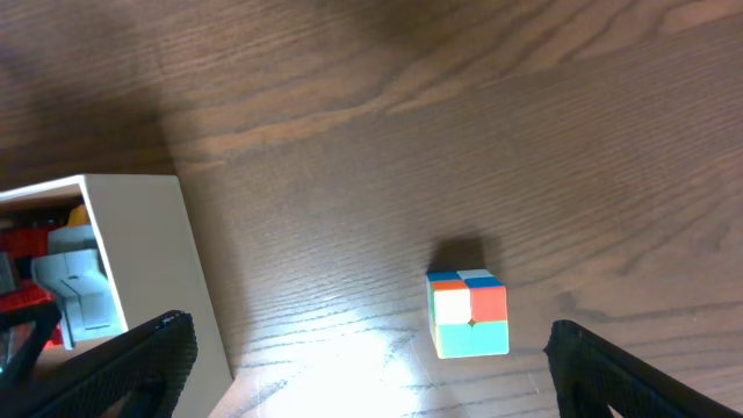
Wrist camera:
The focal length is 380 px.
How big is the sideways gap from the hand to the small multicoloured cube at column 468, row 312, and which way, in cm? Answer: 6.9 cm right.
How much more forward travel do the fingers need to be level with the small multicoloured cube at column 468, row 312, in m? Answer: About 0.137 m.
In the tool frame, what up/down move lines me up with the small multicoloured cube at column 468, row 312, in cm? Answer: 10.5 cm down.
